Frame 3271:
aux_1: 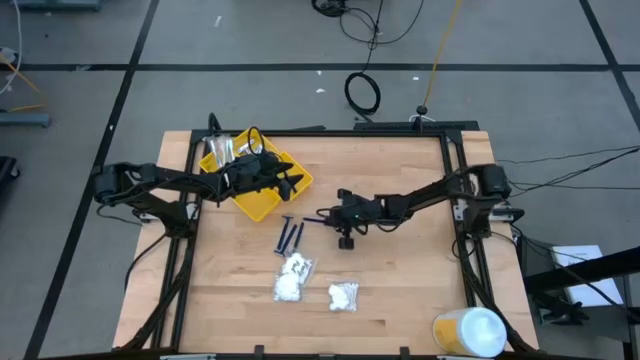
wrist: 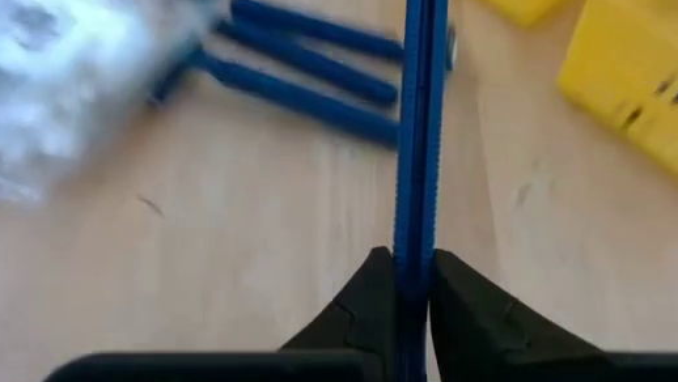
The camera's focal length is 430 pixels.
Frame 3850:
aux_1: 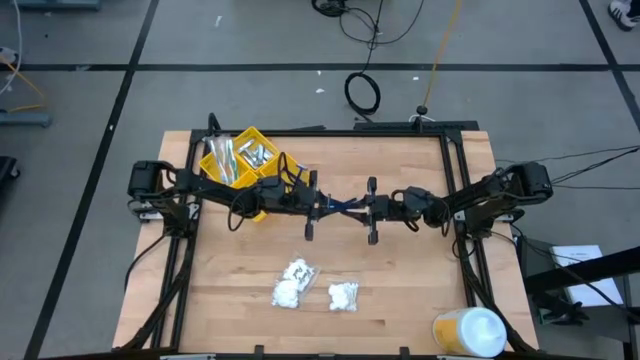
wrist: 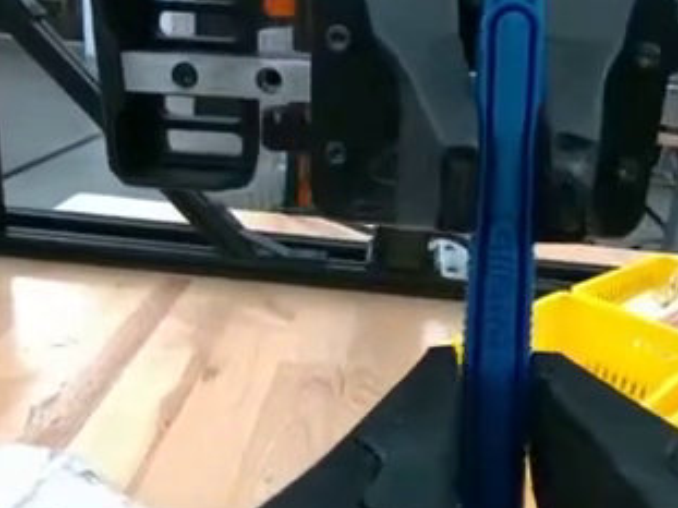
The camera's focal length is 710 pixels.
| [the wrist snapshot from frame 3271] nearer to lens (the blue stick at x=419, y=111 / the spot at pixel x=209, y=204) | The blue stick at x=419, y=111 |
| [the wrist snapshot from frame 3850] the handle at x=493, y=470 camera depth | 0.093 metres |
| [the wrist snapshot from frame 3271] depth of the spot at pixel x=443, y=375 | 0.080 metres |
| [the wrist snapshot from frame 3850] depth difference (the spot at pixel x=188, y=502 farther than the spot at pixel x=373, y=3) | 0.213 metres |
